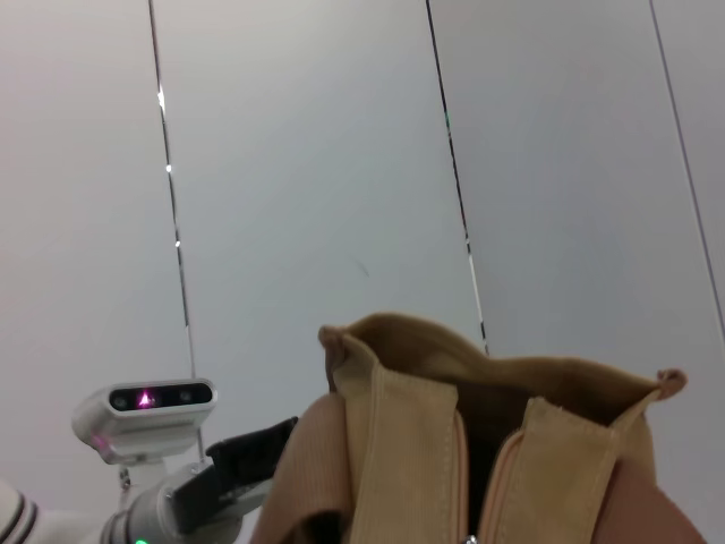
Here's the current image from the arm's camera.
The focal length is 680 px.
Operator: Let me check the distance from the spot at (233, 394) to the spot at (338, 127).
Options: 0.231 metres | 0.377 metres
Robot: 0.377 metres
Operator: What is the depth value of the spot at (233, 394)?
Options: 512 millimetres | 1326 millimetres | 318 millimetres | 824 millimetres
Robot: 824 millimetres
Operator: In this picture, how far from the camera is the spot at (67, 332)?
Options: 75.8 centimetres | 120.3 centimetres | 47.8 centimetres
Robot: 75.8 centimetres
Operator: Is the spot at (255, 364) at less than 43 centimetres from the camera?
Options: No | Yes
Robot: No
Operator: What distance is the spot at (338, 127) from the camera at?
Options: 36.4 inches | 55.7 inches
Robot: 36.4 inches
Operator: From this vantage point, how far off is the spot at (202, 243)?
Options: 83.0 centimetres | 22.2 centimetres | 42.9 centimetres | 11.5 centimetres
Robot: 83.0 centimetres
